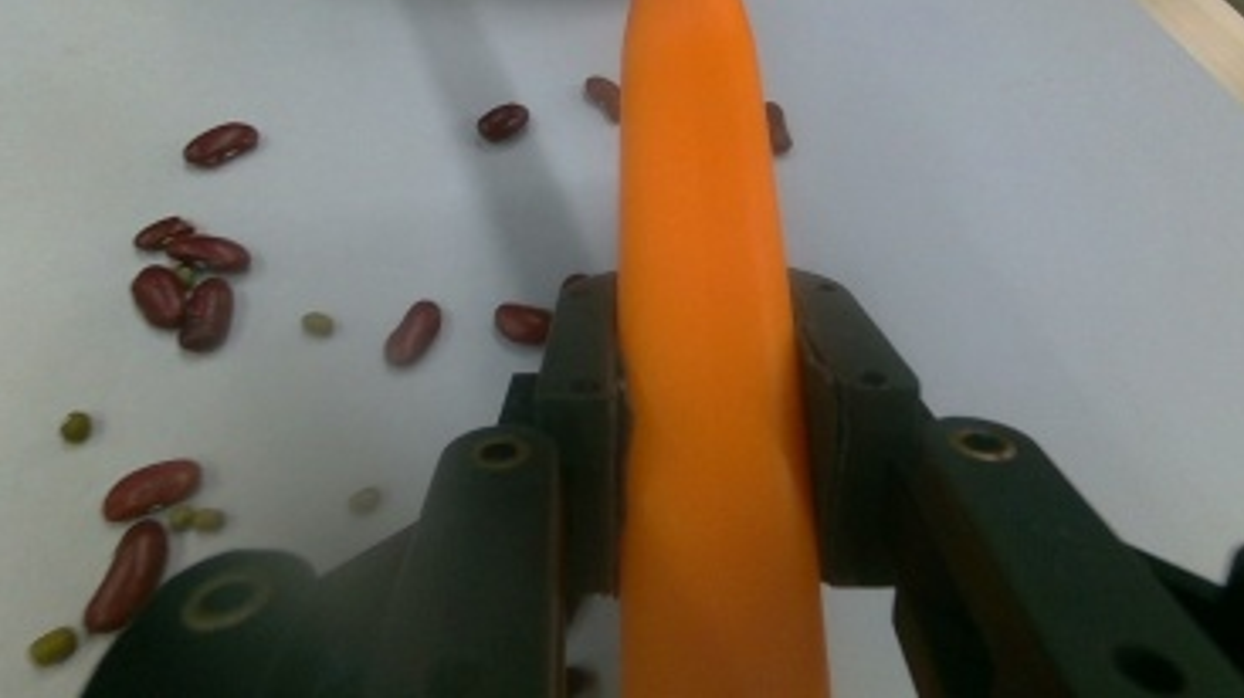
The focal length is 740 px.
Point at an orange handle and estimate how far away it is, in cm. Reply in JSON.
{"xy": [720, 614], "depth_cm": 7.2}
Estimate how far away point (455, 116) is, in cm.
19.2
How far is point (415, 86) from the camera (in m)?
0.20
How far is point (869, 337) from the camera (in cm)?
8.5
